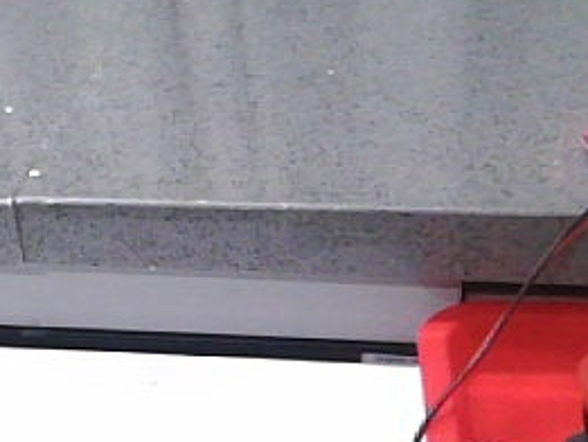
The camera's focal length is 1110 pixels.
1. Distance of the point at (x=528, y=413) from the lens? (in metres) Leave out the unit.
0.544
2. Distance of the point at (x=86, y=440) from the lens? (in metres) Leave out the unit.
0.526
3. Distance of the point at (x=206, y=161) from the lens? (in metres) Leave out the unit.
0.569
